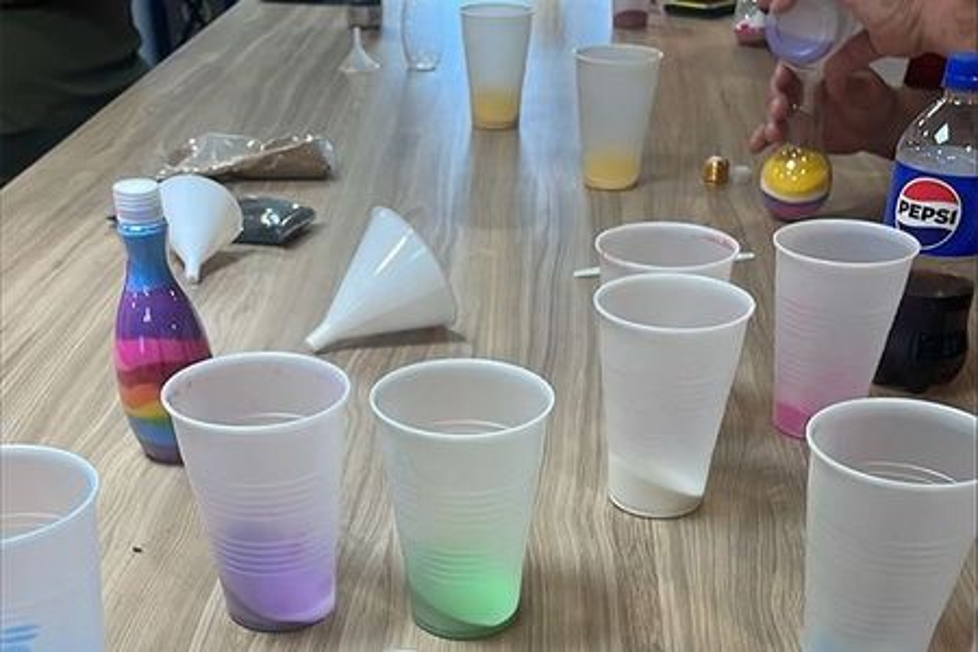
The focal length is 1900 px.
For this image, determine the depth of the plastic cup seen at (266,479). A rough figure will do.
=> 80 cm
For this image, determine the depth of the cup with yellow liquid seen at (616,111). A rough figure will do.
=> 134 cm
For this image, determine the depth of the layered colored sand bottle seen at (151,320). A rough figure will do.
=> 94 cm
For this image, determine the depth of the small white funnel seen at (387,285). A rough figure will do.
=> 108 cm
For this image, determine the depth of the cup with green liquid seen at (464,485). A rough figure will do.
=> 79 cm
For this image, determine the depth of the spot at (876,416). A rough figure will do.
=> 81 cm
